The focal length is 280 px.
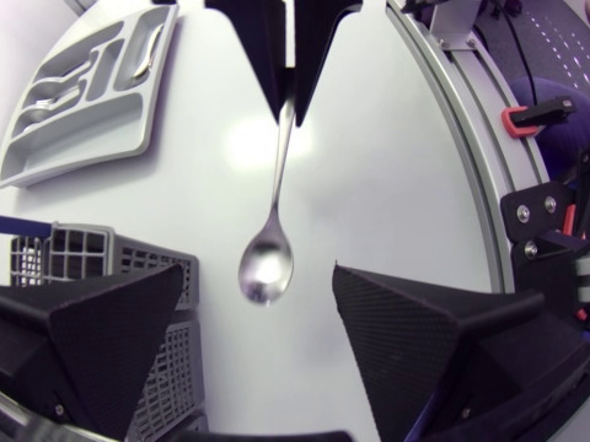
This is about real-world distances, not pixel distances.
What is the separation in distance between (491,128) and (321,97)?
17.3 cm

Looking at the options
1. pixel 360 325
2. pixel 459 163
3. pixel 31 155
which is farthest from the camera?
pixel 31 155

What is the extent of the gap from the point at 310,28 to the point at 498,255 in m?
0.227

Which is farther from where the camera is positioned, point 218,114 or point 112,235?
point 218,114

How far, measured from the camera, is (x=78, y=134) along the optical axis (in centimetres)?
31.0

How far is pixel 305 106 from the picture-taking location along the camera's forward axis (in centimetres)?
13.7

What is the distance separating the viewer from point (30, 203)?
31.1 cm

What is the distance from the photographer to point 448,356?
1.76 inches

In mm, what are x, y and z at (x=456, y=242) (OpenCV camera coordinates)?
(145, 21, 220)

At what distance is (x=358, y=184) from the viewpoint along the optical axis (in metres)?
0.243

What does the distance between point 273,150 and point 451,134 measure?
0.597 ft

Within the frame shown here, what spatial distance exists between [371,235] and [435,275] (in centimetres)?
6.9

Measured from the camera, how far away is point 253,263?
13.6 centimetres

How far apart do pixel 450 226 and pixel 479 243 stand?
36mm

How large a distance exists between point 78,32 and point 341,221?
0.763 m

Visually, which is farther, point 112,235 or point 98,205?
point 98,205

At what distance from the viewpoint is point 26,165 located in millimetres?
328

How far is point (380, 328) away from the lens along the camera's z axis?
75 mm

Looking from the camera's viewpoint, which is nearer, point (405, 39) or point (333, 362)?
point (333, 362)

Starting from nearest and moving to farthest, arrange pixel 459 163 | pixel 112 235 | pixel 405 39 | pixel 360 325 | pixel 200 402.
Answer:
pixel 360 325
pixel 112 235
pixel 200 402
pixel 459 163
pixel 405 39

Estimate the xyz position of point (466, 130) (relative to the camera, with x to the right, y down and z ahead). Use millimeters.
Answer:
(157, -77, 208)

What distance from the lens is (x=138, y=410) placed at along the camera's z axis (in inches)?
5.06

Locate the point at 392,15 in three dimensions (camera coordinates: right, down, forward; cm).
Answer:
(13.3, -25.2, 26.5)
